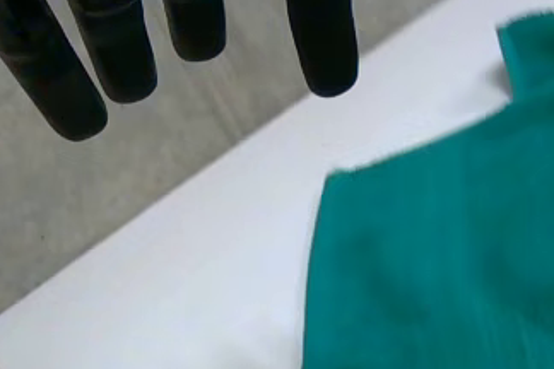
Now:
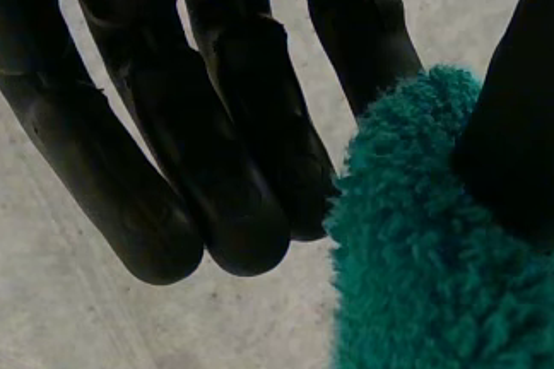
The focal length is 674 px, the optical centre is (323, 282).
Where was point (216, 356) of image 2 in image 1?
[253, 13]
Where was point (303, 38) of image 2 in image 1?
out of view
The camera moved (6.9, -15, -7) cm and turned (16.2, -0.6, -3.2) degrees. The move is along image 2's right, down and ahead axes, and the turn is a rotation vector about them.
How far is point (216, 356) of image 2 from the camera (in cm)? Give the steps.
In image 1: (253, 13)
Lens distortion: small
With the camera's turn undone = (253, 13) rotated by (-16.2, 0.6, 3.2) degrees = (274, 213)
Disparity in y = 213 − 356 = -143 px
Pixels from centre = 213 − 282 = -69 px
Depth = (focal length × move down − pixels from centre × move ahead) ÷ disparity = (674 × (-15) − (-69) × (-7)) ÷ (-143) = (-10110 − 483) ÷ (-143) = -10593 ÷ (-143) = 74.1 cm
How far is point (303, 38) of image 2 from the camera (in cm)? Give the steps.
In image 1: out of view, so can't triangulate
Depth ≈ 75.7 cm
